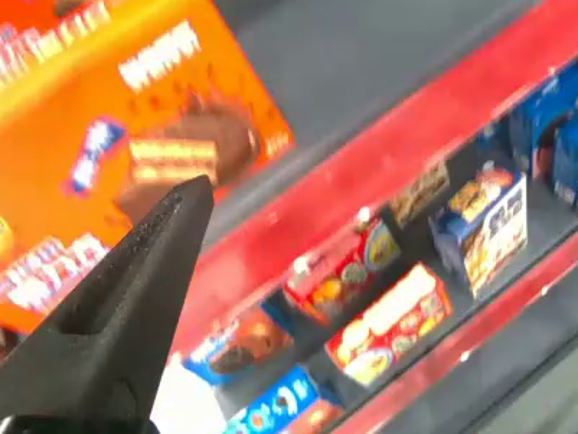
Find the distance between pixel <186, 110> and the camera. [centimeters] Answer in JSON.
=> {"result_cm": 20.0}
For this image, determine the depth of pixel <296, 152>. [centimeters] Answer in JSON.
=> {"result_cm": 23.1}
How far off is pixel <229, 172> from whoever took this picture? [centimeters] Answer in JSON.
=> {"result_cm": 22.8}
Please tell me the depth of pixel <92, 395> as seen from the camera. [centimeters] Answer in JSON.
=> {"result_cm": 7.5}
